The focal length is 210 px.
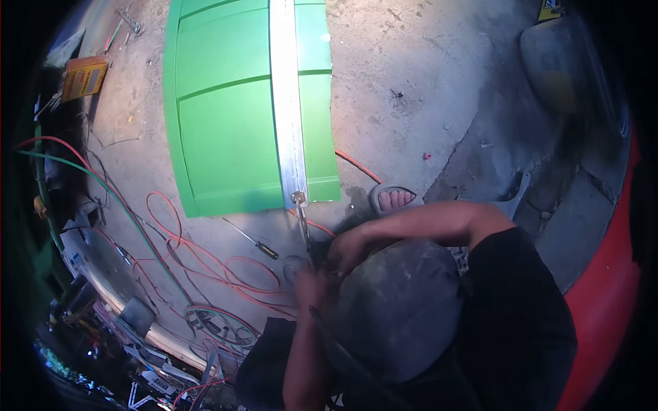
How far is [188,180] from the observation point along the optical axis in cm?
38.6

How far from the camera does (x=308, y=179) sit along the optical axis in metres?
0.43

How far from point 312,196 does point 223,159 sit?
208 millimetres

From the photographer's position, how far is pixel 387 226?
376 millimetres

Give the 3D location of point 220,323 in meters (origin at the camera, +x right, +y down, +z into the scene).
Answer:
(-0.586, 0.607, 0.935)

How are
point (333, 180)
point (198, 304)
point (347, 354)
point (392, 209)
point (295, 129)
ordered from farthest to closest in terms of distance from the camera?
point (198, 304)
point (392, 209)
point (333, 180)
point (295, 129)
point (347, 354)

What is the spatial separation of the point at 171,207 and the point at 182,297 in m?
0.60

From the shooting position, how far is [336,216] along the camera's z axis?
0.56m

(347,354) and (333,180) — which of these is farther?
(333,180)

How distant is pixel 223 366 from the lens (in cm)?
141.1

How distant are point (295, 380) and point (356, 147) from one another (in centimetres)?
51.0

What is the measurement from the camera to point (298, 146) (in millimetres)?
377

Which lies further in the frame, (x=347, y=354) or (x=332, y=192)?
(x=332, y=192)

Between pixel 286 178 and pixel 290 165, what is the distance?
0.03m

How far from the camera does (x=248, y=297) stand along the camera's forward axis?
76.3 centimetres

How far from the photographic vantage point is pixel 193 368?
1897 millimetres

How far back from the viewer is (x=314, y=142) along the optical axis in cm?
40.3

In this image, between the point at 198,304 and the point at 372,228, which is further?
the point at 198,304

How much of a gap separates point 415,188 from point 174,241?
0.86 m

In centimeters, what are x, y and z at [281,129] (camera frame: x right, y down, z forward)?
(-8.3, -15.7, 36.0)

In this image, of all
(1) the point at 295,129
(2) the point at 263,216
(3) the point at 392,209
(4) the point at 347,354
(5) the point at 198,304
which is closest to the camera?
(4) the point at 347,354

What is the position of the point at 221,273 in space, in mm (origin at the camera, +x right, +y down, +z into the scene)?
(-405, 230, 714)

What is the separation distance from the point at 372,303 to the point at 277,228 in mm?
460
